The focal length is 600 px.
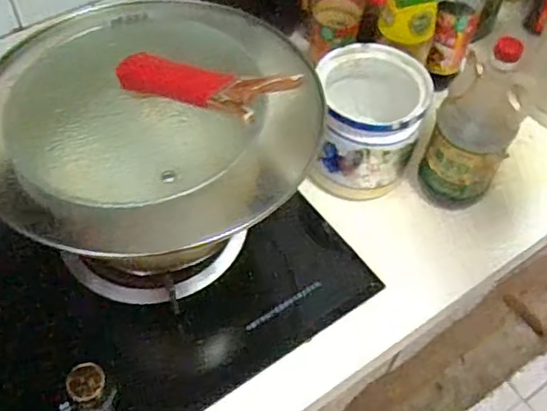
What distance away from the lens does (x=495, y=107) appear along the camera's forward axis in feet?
2.177

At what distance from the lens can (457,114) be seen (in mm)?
679

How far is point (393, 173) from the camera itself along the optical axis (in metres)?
0.724

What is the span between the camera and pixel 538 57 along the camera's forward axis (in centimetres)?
81.5

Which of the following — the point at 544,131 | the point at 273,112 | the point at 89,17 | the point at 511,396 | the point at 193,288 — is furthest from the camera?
the point at 511,396

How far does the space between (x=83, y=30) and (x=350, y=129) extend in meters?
0.302

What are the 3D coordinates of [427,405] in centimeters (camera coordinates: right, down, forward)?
(35.7, 46.1, 141.2)

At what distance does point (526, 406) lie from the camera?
1.445 metres

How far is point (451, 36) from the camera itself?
0.817 meters

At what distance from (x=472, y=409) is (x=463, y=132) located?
38.36 inches

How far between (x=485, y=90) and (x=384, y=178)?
0.149 m

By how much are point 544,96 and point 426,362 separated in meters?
0.796

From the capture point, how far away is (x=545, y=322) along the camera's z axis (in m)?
1.516

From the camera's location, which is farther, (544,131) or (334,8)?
(544,131)

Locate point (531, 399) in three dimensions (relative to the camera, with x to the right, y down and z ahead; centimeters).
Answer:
(61.1, 45.9, 145.1)

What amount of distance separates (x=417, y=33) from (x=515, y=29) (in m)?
0.381

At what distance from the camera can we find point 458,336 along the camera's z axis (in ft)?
4.847

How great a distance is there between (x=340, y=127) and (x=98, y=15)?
0.936 ft

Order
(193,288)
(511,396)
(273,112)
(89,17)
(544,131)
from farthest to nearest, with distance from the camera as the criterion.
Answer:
(511,396) > (544,131) > (273,112) > (193,288) > (89,17)

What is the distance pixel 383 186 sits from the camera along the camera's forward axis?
0.747m

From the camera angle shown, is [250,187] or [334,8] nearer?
[250,187]

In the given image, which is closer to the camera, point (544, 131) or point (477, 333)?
point (544, 131)

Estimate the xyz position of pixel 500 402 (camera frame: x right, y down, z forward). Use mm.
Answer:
(536, 464, 1447)
